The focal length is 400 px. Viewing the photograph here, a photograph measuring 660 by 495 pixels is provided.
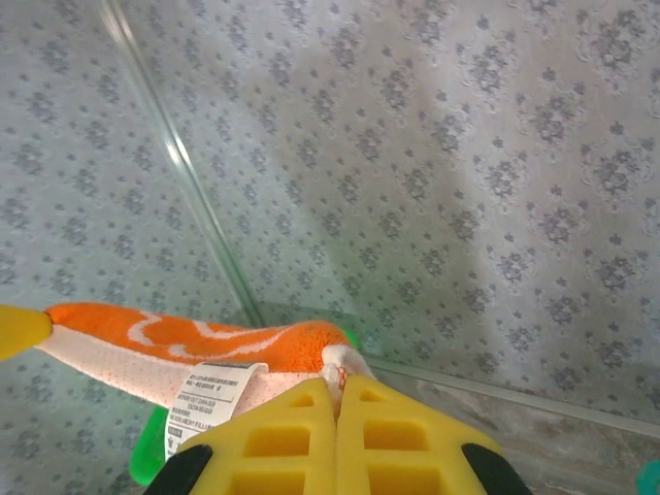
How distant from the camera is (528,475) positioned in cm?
52.6

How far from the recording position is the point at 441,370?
736 mm

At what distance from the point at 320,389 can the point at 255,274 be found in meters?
0.85

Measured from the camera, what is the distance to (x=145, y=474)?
598 mm

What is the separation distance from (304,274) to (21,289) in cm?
47.2

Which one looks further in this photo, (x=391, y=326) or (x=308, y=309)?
(x=308, y=309)

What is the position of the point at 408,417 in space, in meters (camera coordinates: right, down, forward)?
(0.014, 0.030, 0.072)

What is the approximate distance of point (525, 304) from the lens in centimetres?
56.7

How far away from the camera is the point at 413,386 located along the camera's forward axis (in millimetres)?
714

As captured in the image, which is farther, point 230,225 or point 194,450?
point 230,225

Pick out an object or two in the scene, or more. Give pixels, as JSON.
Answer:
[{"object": "towel", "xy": [206, 340]}]

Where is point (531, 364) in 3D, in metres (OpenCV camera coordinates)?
(0.309, 0.180, 0.617)

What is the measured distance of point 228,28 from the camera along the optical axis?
601 millimetres

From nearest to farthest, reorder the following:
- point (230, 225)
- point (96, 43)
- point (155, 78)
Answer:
point (96, 43)
point (155, 78)
point (230, 225)

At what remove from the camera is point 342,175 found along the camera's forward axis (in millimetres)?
629

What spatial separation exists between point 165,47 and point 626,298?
2.604 ft

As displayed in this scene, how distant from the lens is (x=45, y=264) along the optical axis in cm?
64.6

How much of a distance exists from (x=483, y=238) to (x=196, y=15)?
549mm
